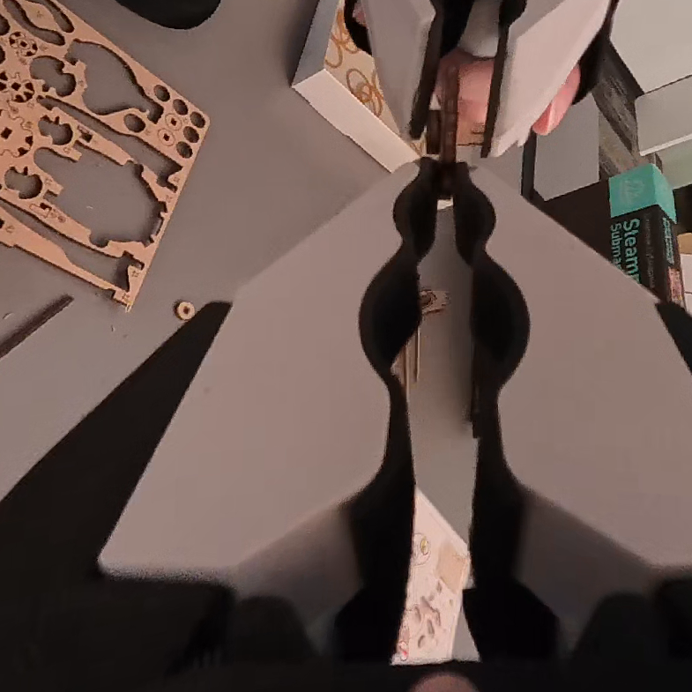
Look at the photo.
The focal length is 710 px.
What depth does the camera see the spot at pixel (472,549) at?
About 538 mm.

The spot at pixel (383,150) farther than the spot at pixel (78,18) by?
153 mm, approximately.

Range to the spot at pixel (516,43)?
143 mm from the camera.

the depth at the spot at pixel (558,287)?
The depth is 94 mm.

